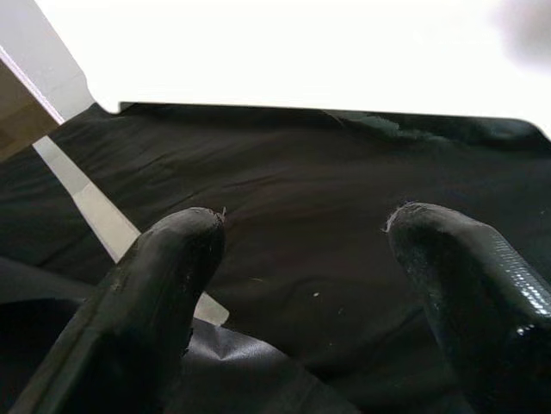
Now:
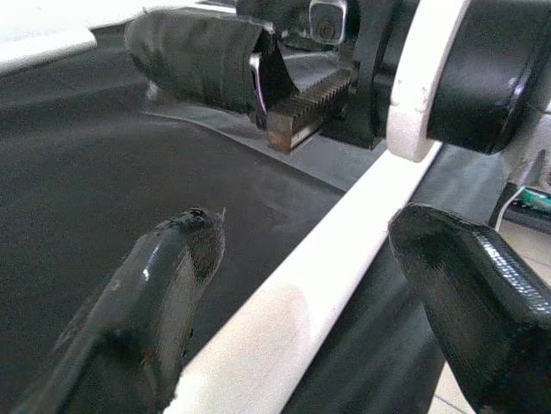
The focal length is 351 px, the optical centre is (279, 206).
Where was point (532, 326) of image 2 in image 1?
on the gripper
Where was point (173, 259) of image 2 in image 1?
on the gripper
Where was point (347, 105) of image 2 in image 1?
out of view
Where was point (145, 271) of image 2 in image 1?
on the gripper
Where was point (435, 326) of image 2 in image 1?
on the gripper
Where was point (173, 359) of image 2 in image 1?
on the gripper
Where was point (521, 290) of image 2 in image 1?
on the gripper
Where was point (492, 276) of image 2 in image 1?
on the gripper
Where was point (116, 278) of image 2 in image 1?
on the gripper
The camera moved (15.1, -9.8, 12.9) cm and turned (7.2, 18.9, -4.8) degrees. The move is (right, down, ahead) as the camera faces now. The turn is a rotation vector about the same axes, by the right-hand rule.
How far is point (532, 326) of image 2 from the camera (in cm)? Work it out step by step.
In image 1: it moves with the camera, so can't triangulate
Depth ≈ 5.6 cm
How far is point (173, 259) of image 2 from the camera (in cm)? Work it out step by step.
In image 1: it moves with the camera, so can't triangulate
Depth ≈ 7.1 cm
